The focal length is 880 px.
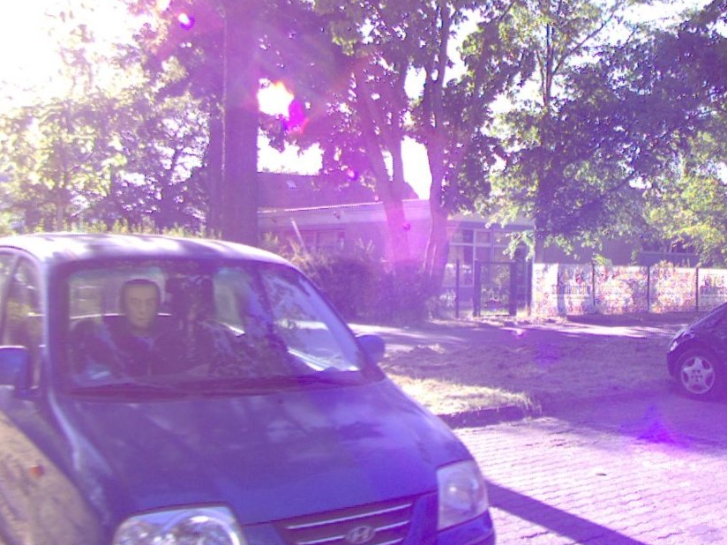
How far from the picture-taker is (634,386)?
9.54 metres

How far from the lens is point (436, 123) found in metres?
21.8

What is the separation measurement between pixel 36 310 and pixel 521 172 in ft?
68.7

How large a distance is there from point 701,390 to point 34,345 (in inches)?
301

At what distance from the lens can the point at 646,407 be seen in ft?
28.6

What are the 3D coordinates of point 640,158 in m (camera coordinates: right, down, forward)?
(7.23, -2.87, 22.15)

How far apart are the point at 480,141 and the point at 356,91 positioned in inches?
147

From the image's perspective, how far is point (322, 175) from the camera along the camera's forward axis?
75.2ft

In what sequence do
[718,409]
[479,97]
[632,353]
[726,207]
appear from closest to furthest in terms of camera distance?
[718,409], [632,353], [479,97], [726,207]

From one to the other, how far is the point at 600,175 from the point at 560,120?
8.78 ft

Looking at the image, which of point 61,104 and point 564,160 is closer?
point 61,104

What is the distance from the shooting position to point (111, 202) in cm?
3665

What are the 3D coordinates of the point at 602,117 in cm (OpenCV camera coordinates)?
(657, -409, 2344)

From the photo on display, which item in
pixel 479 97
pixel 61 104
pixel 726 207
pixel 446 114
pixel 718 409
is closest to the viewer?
pixel 718 409

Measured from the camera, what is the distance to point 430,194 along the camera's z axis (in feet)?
71.7

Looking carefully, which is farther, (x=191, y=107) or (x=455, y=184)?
(x=191, y=107)

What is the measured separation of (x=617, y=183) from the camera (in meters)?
23.9

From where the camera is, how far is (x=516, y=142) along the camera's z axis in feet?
81.5

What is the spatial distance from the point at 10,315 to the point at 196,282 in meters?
1.06

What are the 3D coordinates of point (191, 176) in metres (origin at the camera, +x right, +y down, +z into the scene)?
(-6.69, -3.66, 35.59)

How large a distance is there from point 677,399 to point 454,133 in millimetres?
15836

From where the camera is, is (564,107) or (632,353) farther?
(564,107)

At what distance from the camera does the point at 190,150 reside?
3661 cm
